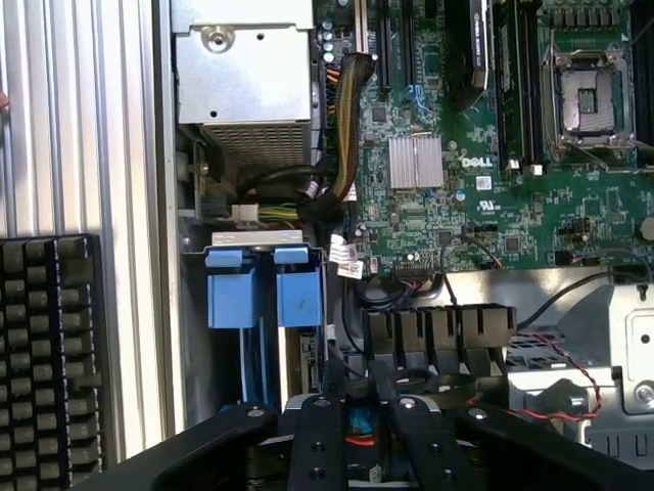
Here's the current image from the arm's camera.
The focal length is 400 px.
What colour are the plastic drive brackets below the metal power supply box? Blue
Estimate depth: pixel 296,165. 25.5 cm
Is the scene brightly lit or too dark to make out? Brightly lit
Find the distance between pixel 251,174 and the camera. 29.2 cm
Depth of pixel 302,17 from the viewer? 19.0 cm
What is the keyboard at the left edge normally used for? It is used for typing text and commands into a computer.
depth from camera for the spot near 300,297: 19.9 cm
